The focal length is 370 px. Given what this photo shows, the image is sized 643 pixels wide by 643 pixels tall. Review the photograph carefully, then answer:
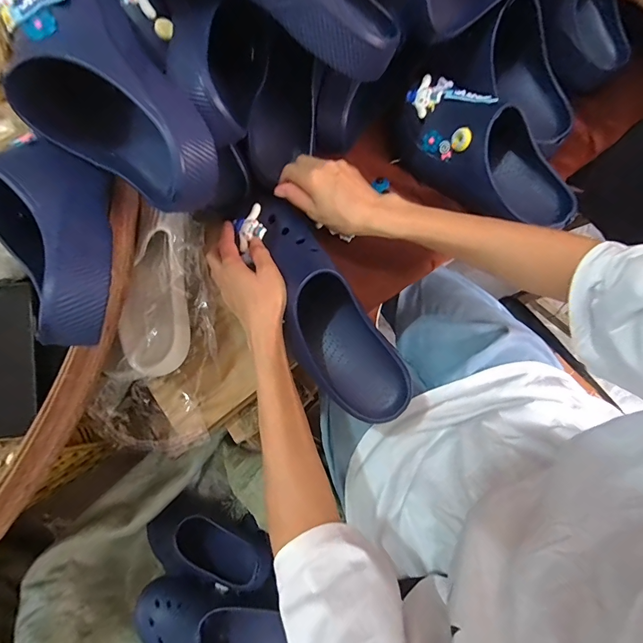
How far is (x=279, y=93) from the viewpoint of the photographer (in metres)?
0.47

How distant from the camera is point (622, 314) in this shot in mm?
299

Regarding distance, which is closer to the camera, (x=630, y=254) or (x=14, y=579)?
(x=630, y=254)

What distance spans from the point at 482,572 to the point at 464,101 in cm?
49.9

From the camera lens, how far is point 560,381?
517 millimetres

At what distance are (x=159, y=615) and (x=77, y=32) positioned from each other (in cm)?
80.7

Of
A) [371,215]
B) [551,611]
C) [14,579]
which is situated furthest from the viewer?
[14,579]

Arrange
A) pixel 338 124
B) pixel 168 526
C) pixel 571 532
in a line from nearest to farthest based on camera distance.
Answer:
1. pixel 571 532
2. pixel 338 124
3. pixel 168 526

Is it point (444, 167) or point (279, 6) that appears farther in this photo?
point (444, 167)

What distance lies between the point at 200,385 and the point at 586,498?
0.40 meters

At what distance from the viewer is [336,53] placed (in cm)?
34.6

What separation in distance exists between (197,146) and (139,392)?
0.30m

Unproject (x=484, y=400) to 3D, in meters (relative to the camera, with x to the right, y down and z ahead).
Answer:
(0.227, 0.110, 0.510)

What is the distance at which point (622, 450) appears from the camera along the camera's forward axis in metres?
0.29

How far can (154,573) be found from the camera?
31.75 inches

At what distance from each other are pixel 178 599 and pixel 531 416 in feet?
2.12

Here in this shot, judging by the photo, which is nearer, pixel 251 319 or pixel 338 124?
pixel 251 319

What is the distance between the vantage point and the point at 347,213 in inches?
15.30

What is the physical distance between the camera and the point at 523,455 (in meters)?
0.41

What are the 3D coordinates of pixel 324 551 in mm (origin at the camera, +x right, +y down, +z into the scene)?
(2, 186, 297)

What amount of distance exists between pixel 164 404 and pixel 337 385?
217 mm

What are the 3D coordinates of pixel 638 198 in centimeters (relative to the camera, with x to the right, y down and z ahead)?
(44.4, -17.2, 51.4)

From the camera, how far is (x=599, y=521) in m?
0.26
